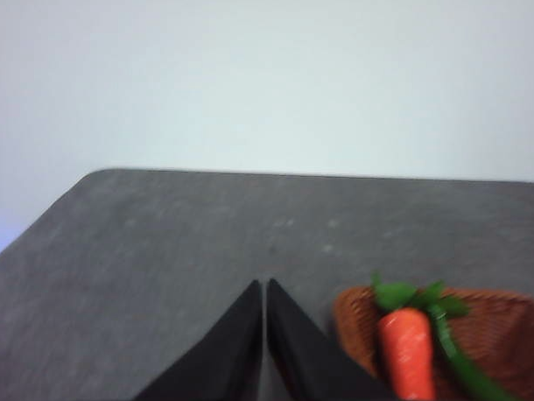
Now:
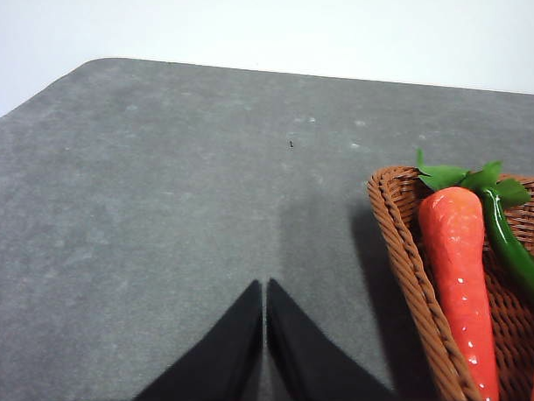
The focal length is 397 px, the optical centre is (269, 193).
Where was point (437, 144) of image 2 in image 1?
[400, 241]
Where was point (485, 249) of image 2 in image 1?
[436, 357]
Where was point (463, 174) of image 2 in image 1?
[413, 293]
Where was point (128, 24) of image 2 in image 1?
[124, 140]
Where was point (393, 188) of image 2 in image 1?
[355, 308]
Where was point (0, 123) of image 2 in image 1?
[12, 249]
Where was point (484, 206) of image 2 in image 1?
[431, 322]
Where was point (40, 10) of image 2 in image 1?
[45, 131]
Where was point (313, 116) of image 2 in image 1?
[291, 218]
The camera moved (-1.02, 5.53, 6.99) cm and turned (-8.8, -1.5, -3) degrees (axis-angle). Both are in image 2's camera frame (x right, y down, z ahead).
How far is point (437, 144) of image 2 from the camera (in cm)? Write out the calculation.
Same point in image 1: (400, 241)
Lens distortion: small
Corrected for the turn = (400, 241) rotated by (8.8, 1.5, 3) degrees = (409, 187)
Disparity in y = 187 - 144 = 43 px
Pixels from centre = 187 - 193 = -6 px
Depth = (focal length * move down - pixels from centre * move ahead) / disparity = (397 * 5.53 - (-6) * 6.99) / 43 = (2195.41 - (-41.94)) / 43 = 2237.35 / 43 = 52.0 cm
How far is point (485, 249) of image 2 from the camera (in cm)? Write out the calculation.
Same point in image 1: (436, 357)
Lens distortion: small
Corrected for the turn = (436, 357) rotated by (8.8, 1.5, 3) degrees = (433, 299)
Disparity in x = 433 - 485 = -52 px
Pixels from centre = 433 - 269 = 164 px
Depth = (focal length * move right - pixels from centre * move ahead) / disparity = (397 * (-1.02) - 164 * 6.99) / (-52) = (-404.94 - 1146.36) / (-52) = -1551.3 / (-52) = 29.8 cm
